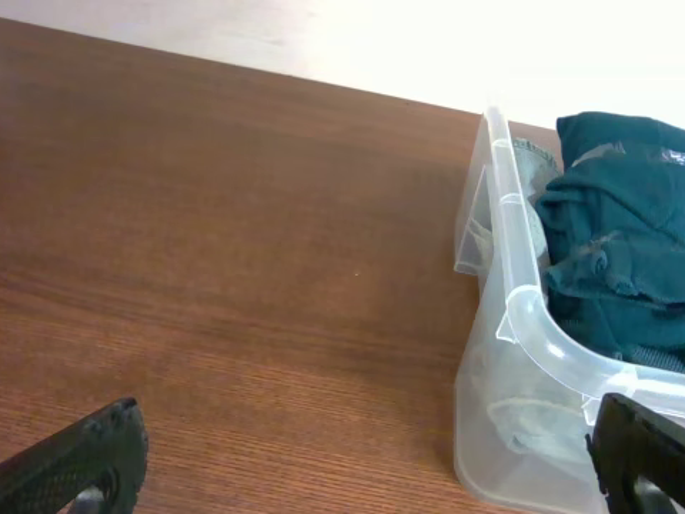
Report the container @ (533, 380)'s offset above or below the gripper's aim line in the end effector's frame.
The gripper should go 1.2 in down.
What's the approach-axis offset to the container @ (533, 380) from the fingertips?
Still 1.9 in.
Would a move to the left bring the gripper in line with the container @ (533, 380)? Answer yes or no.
No
